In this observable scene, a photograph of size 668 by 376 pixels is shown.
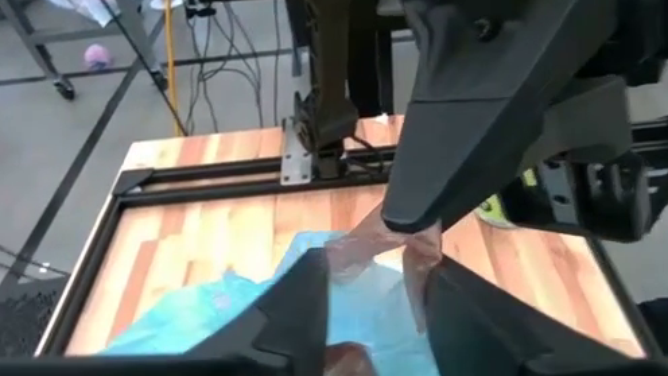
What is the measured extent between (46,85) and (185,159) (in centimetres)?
254.7

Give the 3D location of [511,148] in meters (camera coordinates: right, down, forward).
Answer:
(0.045, -0.010, 0.110)

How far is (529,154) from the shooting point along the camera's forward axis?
12.1 cm

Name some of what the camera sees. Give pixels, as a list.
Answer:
- bag (371, 249)

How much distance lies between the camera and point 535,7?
11.4cm

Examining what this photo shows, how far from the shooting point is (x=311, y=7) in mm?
468

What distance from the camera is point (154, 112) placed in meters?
2.423

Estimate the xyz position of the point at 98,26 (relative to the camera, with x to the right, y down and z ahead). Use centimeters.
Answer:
(-123.2, -84.6, 231.3)

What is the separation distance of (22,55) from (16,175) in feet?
4.653

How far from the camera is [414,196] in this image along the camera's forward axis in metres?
0.104

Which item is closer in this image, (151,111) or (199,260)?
(199,260)

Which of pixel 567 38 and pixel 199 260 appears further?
pixel 199 260

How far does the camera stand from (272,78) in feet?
8.104

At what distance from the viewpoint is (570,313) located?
53.5 cm

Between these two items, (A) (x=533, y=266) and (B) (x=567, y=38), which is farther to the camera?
(A) (x=533, y=266)

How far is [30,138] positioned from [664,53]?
2.843m

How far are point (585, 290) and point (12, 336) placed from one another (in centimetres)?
98.4

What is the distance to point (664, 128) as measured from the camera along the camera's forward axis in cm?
71.7
